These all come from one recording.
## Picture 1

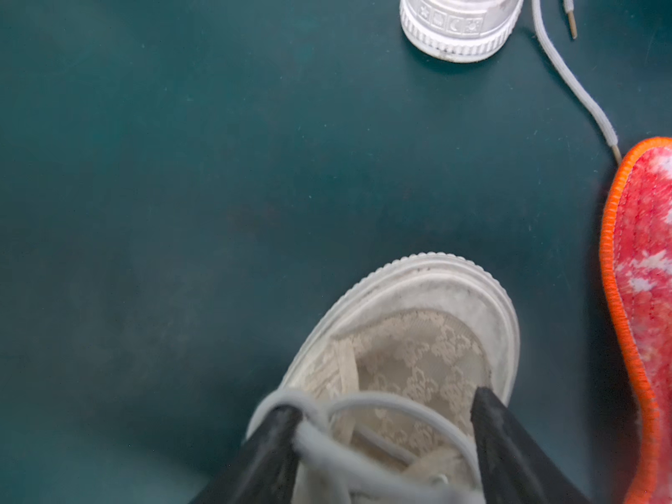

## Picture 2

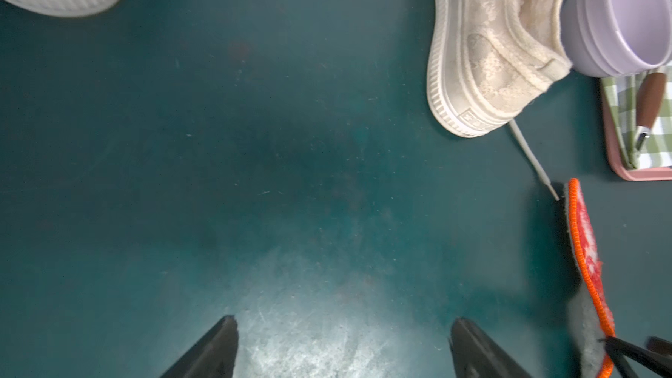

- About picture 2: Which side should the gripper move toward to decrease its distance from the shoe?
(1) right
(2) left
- 1
